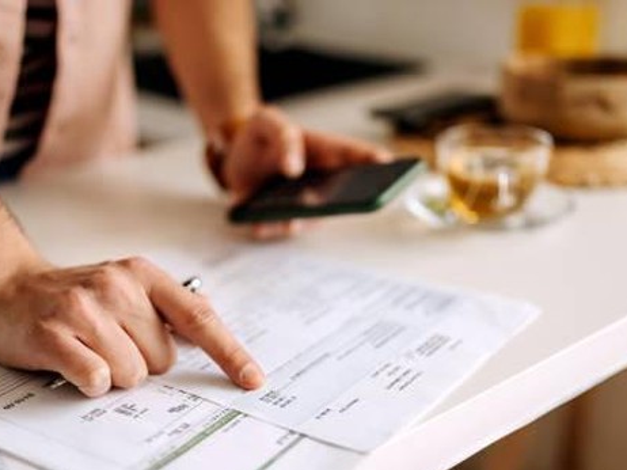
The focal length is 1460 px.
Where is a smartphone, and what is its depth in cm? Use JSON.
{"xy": [327, 192], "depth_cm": 120.5}
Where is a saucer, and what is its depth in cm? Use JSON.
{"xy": [524, 219], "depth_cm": 122.2}
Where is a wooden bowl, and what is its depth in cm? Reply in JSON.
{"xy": [588, 95], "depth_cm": 135.6}
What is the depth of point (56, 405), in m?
0.95
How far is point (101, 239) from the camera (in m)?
1.21
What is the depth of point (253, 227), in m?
1.21
